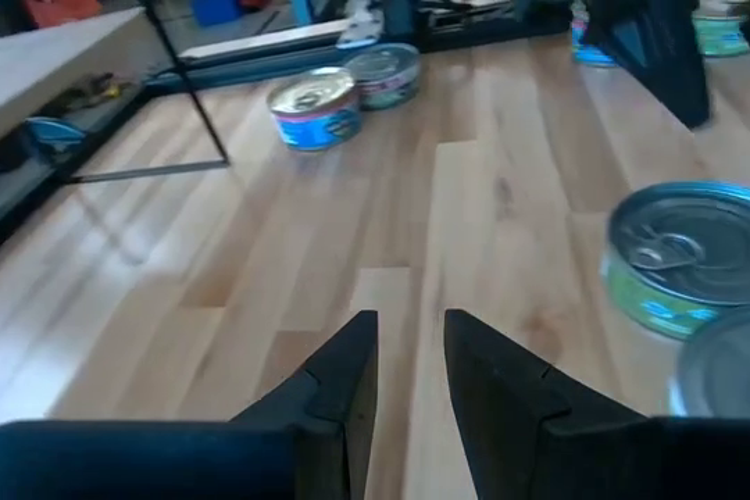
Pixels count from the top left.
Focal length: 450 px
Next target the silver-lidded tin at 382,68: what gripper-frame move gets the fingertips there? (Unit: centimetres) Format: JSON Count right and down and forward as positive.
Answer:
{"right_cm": -0.4, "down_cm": -7.6, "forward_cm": 39.1}
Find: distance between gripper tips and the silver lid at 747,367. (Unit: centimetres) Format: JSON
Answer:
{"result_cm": 14.6}
